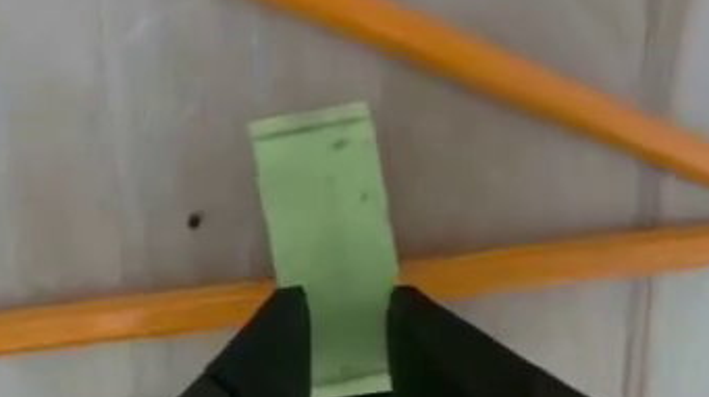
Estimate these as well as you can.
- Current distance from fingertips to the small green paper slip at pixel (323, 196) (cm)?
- 1.9 centimetres.
